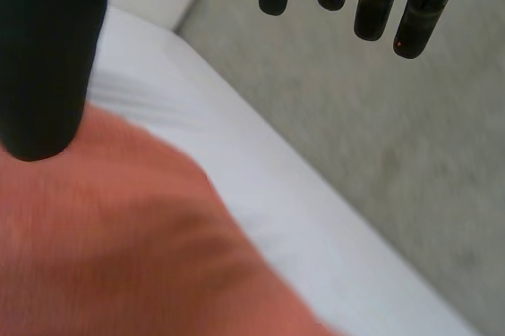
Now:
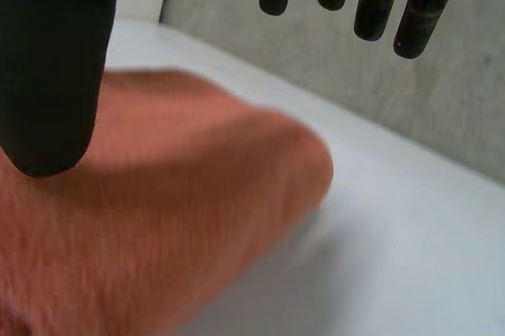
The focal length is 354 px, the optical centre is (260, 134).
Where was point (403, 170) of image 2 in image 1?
[342, 245]
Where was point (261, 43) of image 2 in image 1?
[260, 84]
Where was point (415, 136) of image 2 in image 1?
[366, 213]
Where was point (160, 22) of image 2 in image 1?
[176, 33]
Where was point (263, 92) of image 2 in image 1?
[246, 132]
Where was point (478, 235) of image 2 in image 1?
[383, 325]
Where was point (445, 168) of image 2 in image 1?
[381, 252]
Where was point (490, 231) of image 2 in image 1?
[395, 323]
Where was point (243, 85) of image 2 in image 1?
[230, 120]
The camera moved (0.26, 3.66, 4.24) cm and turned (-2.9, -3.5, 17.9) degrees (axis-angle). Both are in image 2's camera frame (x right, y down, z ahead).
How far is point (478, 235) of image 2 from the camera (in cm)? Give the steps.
Same point in image 1: (383, 325)
Lens distortion: small
With the camera's turn undone = (383, 325) rotated by (2.9, 3.5, -17.9) degrees = (455, 258)
Disparity in x = 455 - 478 = -23 px
Pixels from centre = 455 - 260 = 195 px
Depth = (focal length * move right - pixels from centre * move ahead) / disparity = (354 * 0.26 - 195 * 4.24) / (-23) = (92.04 - 826.8) / (-23) = -734.76 / (-23) = 31.9 cm
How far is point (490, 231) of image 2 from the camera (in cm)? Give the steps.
Same point in image 1: (395, 323)
Lens distortion: small
With the camera's turn undone = (395, 323) rotated by (2.9, 3.5, -17.9) degrees = (467, 252)
Disparity in x = 467 - 490 = -23 px
Pixels from centre = 467 - 260 = 207 px
Depth = (focal length * move right - pixels from centre * move ahead) / disparity = (354 * 0.26 - 207 * 4.24) / (-23) = (92.04 - 877.68) / (-23) = -785.64 / (-23) = 34.2 cm
